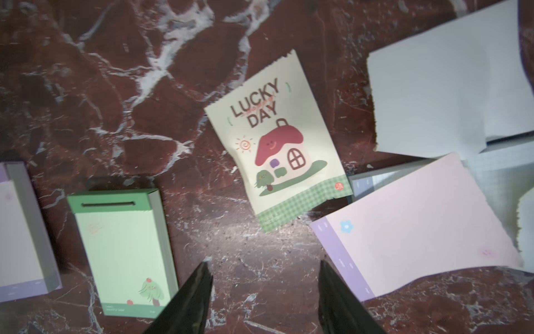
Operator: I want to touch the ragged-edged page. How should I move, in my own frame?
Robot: 1.3 cm right, 2.0 cm up, 10.0 cm forward
